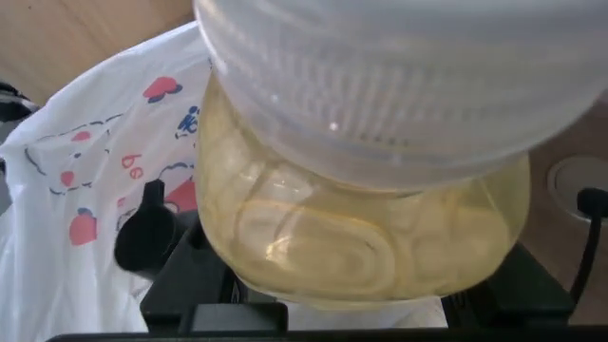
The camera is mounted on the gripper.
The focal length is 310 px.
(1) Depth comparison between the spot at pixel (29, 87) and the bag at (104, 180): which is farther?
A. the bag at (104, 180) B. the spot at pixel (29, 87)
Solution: B. the spot at pixel (29, 87)
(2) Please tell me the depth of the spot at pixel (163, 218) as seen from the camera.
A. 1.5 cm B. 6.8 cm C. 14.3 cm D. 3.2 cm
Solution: C. 14.3 cm
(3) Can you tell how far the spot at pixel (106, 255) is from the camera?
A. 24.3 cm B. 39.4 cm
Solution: A. 24.3 cm
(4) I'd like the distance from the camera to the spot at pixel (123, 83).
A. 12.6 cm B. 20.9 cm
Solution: B. 20.9 cm
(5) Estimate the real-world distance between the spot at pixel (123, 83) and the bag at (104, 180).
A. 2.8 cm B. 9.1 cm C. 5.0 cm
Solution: B. 9.1 cm
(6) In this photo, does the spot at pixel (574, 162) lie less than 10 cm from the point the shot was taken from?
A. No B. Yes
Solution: A. No
